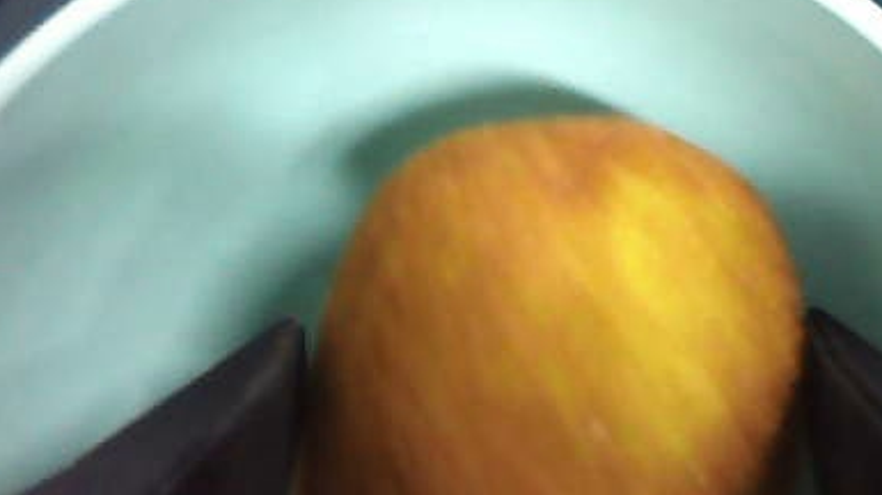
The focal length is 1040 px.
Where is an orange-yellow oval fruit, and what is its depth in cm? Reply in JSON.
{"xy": [550, 381], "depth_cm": 10.0}
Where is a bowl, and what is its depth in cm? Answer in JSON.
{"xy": [83, 209], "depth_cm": 12.3}
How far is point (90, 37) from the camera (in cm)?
10.8
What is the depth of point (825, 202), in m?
0.126
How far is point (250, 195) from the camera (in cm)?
14.4
